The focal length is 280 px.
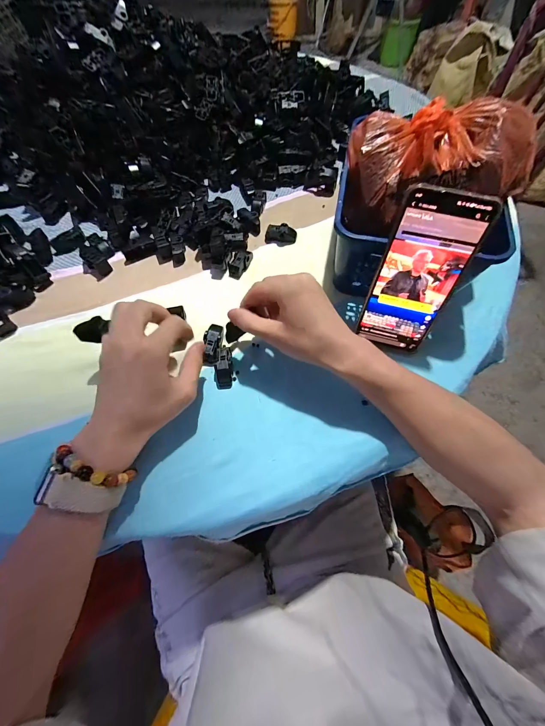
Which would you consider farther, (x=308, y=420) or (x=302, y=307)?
(x=308, y=420)

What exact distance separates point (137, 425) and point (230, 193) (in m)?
0.416

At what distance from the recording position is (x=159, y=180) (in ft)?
1.420

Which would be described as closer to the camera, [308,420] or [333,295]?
[308,420]

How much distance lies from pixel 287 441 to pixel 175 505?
126mm

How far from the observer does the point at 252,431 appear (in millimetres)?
296

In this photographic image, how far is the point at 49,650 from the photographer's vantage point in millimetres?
213

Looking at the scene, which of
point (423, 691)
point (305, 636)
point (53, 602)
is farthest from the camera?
point (305, 636)

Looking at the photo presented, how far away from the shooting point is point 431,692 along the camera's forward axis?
10.15 inches

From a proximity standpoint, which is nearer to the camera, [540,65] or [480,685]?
[480,685]

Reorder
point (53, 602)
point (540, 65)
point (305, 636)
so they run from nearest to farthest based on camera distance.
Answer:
point (53, 602)
point (305, 636)
point (540, 65)

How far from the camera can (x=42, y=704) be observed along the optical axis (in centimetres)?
20.9

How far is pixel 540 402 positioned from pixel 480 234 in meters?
1.385

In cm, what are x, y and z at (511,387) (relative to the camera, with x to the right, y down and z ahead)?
(105.8, 10.9, 123.1)

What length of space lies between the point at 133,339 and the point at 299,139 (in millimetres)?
483

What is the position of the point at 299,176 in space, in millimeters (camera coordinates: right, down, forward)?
(45, -316, 472)

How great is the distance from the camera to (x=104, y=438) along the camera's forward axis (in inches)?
9.09

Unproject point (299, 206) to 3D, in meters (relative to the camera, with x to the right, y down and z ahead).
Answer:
(0.043, -0.248, 0.443)

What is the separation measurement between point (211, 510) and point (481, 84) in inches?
89.54

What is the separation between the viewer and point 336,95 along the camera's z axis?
531 mm

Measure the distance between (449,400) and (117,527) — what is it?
32.3cm

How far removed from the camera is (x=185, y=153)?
452 millimetres

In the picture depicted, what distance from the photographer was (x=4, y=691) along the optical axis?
0.644 ft
